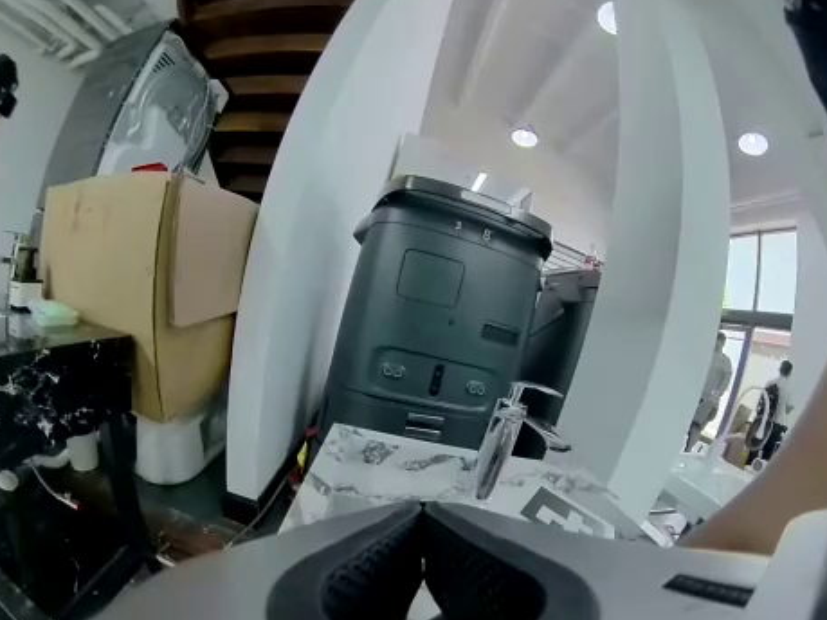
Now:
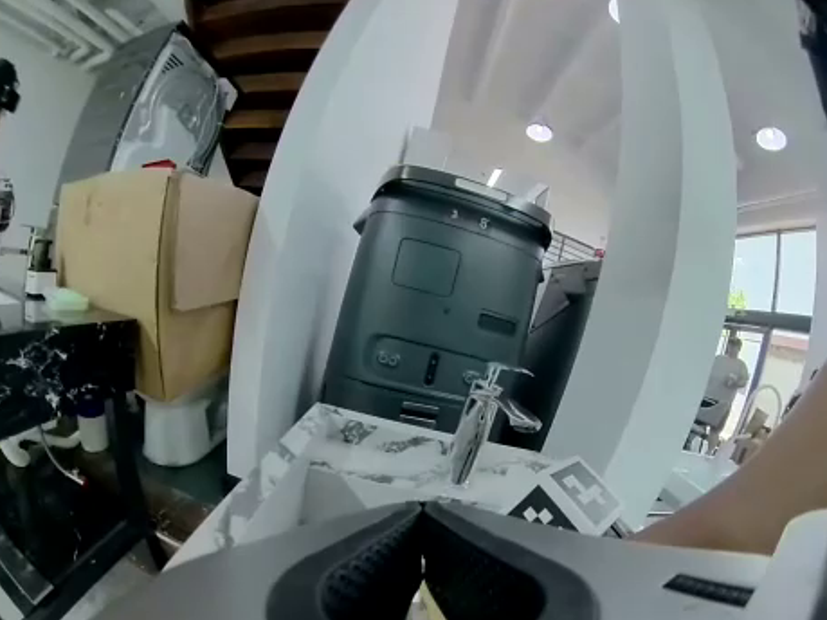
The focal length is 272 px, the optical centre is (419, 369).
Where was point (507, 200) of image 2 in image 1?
[508, 212]
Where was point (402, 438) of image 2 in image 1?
[424, 457]
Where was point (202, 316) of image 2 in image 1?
[201, 330]
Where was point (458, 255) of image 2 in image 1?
[462, 266]
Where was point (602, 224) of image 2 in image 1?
[593, 231]
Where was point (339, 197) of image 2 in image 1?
[338, 205]
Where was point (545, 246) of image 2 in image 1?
[544, 256]
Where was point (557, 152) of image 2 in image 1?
[542, 157]
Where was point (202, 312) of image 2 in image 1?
[201, 326]
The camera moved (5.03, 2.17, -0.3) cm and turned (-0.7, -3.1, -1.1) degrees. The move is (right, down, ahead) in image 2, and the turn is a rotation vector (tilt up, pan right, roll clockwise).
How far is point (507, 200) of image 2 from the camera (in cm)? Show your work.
In image 1: (508, 212)
Lens distortion: too large to triangulate
Depth by eye ≈ 58.9 cm
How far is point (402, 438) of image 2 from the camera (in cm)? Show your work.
In image 1: (424, 457)
Lens distortion: small
Without the rotation = (424, 457) rotated by (0.7, 3.1, 1.1) degrees = (437, 454)
Parallax in x = 437 - 402 = 35 px
Pixels from centre = 437 - 419 = 18 px
Depth = (focal length · move right - pixels from centre · move ahead) / parallax = (272 · 5.03 - 18 · (-0.3)) / 35 = (1368.16 - (-5.4)) / 35 = 1373.56 / 35 = 39.2 cm
